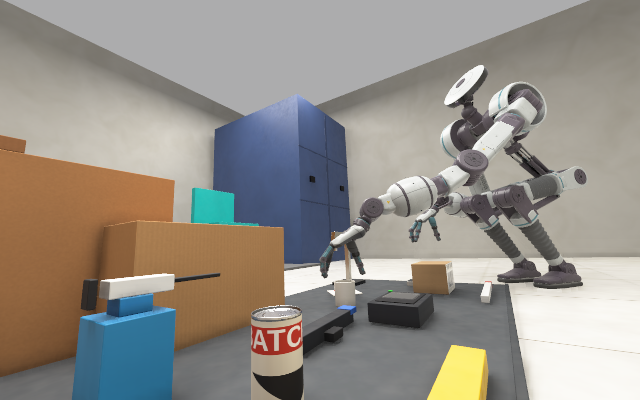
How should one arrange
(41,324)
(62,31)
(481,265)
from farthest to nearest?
(62,31) > (481,265) > (41,324)

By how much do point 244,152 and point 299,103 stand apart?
1109 millimetres

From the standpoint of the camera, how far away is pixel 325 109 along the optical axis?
4849 millimetres

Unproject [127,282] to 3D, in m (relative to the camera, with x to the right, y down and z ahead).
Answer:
(-0.275, 0.118, 0.383)

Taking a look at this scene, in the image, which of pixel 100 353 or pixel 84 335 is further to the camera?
pixel 84 335

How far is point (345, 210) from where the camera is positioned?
13.831ft

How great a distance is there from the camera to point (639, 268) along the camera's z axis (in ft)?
5.73

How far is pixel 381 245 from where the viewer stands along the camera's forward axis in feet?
13.04

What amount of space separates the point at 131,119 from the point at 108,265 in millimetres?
3752

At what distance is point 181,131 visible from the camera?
13.512ft

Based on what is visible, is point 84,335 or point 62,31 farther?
point 62,31

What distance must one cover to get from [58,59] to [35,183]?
145.44 inches

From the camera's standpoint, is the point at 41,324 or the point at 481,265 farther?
the point at 481,265

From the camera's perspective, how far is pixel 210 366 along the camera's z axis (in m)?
0.52

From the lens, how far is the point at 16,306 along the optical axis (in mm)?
534

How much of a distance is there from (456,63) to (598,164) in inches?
79.99

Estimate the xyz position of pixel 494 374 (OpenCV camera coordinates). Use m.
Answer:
(0.289, 0.289, 0.443)

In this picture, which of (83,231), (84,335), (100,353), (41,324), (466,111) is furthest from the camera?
(466,111)

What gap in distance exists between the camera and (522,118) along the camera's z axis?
1140mm

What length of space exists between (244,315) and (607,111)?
4006 millimetres

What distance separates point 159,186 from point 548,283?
5.254 ft

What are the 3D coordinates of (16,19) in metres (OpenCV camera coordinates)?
(-3.134, -1.864, 2.765)

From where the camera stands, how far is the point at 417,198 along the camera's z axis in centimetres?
96.6
